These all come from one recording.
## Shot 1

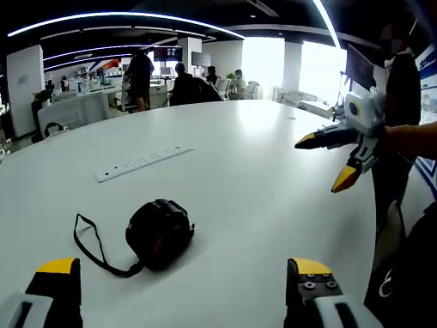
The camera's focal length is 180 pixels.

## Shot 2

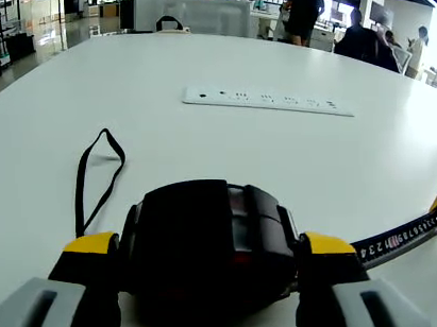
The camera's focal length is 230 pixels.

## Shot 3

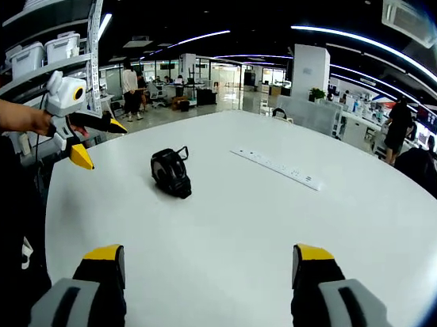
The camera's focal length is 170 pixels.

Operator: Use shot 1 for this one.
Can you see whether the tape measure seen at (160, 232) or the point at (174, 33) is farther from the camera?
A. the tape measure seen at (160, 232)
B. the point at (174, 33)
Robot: B
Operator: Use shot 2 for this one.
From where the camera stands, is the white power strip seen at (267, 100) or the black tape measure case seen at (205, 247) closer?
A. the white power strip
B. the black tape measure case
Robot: B
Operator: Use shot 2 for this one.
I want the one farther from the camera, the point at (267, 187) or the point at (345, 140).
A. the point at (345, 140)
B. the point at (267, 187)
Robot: A
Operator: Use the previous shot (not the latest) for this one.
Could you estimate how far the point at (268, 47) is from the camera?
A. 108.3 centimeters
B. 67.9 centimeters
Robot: B
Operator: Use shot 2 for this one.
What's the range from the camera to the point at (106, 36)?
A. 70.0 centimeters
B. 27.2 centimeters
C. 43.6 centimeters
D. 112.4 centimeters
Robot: A
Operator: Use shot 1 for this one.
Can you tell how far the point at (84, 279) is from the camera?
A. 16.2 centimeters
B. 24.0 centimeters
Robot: A
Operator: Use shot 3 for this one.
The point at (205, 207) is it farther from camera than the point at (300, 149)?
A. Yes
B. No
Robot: B
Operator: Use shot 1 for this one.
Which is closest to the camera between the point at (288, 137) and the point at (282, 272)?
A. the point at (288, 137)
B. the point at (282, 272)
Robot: B
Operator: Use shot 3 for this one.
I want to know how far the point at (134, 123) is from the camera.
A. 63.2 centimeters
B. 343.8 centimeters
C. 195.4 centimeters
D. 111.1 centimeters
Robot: B
